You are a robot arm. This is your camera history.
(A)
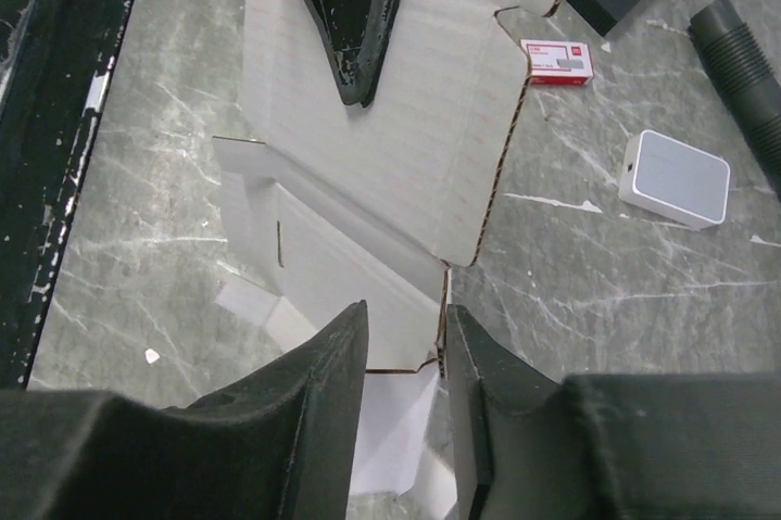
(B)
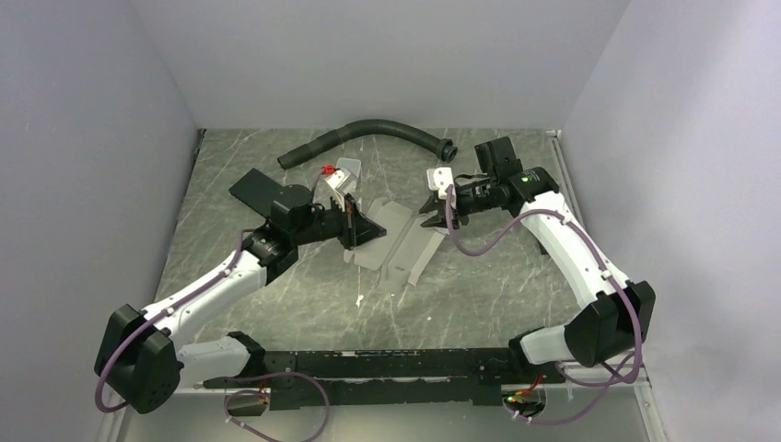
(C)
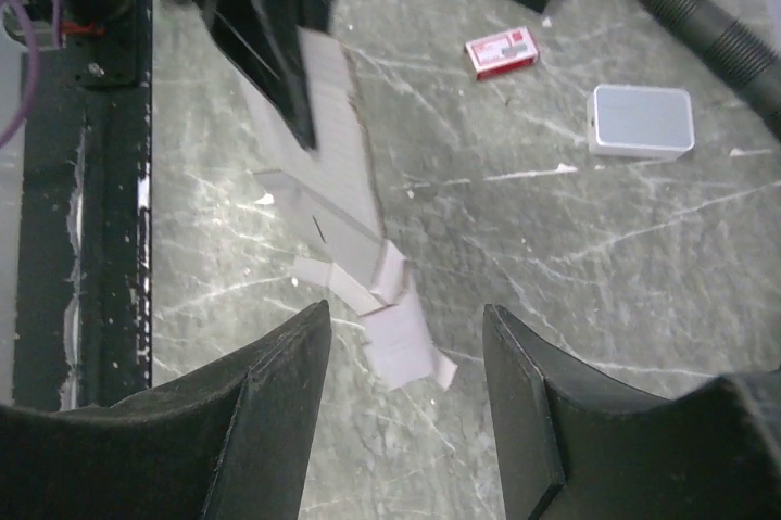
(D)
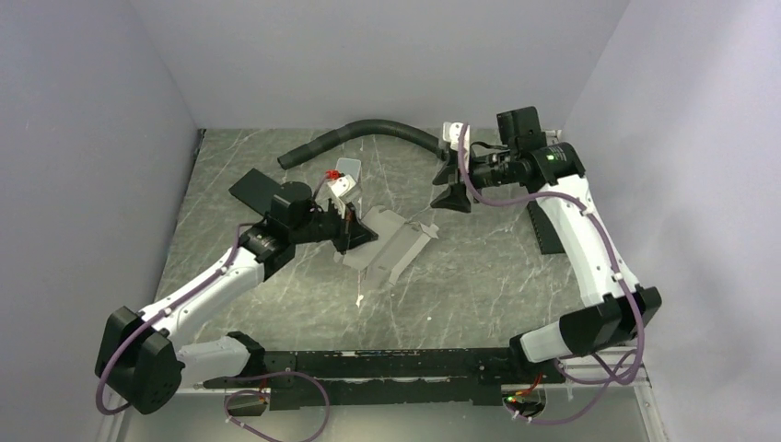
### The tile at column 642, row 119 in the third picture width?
roughly 0.107 meters

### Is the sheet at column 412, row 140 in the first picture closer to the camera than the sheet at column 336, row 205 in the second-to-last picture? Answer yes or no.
yes

